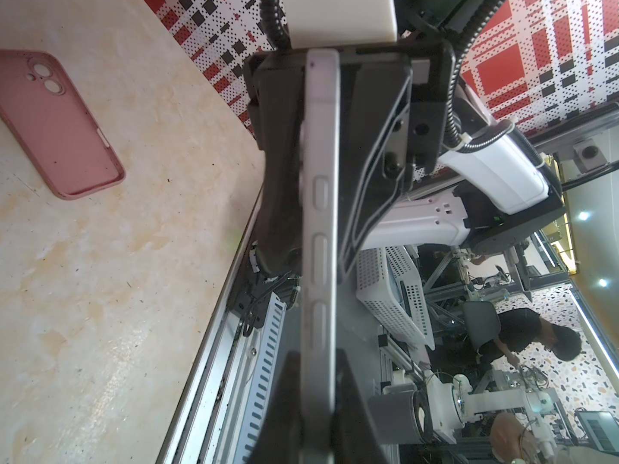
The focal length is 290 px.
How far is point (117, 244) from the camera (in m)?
0.321
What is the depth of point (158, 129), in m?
0.420
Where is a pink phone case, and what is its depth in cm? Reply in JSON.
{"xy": [26, 83], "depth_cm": 29.8}
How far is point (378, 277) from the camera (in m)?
0.732
